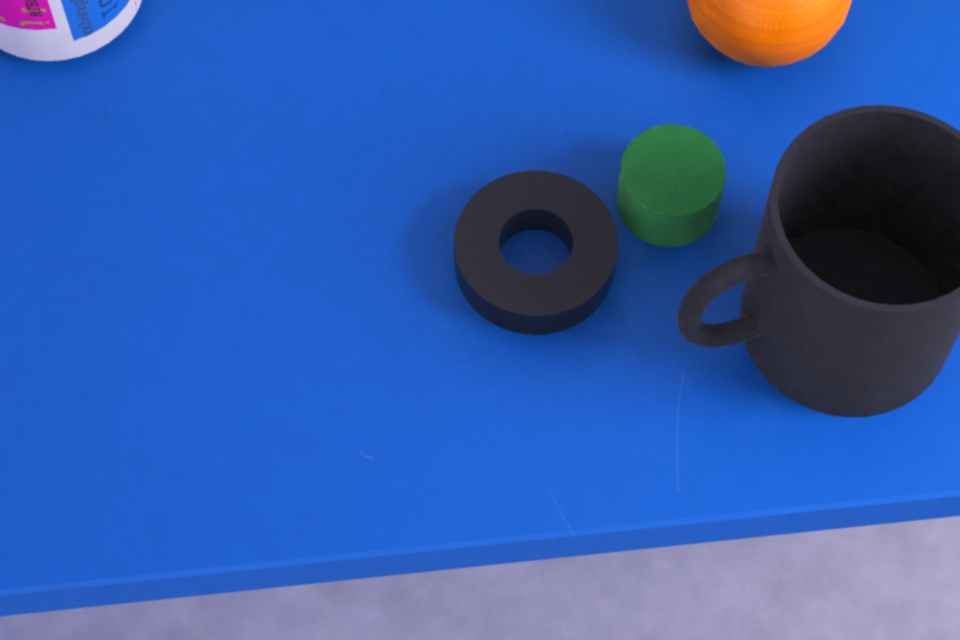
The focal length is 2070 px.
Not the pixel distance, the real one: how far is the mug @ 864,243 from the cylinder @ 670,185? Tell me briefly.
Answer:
From the mug @ 864,243 to the cylinder @ 670,185 it is 91 mm.
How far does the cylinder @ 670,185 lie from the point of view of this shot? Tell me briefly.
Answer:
Measured from the camera, the cylinder @ 670,185 is 890 mm away.
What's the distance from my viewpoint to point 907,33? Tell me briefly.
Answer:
The z-distance from the camera to point 907,33 is 958 mm.
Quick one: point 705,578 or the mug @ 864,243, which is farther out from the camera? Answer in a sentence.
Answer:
Out of the mug @ 864,243 and point 705,578, the one further from the camera is point 705,578.
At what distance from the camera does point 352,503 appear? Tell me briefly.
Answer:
In camera coordinates, point 352,503 has a depth of 858 mm.
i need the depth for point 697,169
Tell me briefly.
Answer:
Point 697,169 lies at roughly 893 mm from the camera.
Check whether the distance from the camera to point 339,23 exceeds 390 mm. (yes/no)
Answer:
yes
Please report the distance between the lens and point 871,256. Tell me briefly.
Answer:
Judging by eye, point 871,256 is 904 mm from the camera.
